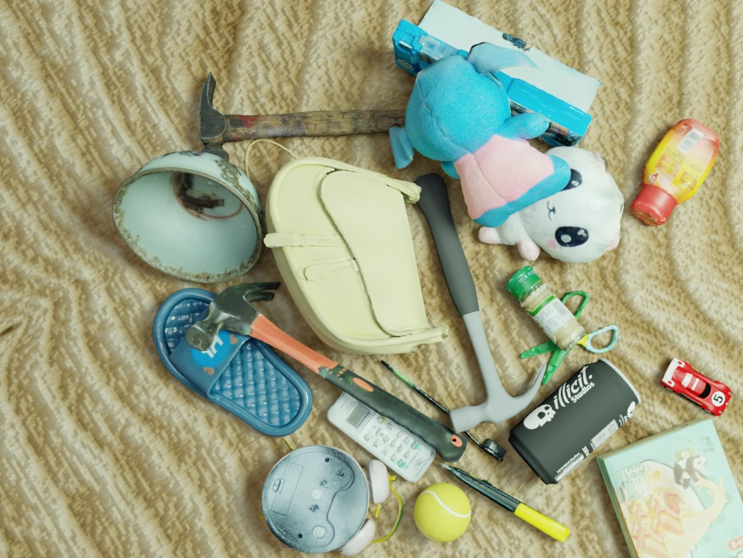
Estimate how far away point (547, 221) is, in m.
0.83
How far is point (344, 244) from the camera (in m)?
0.79
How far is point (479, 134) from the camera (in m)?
0.77
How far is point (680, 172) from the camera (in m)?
0.89
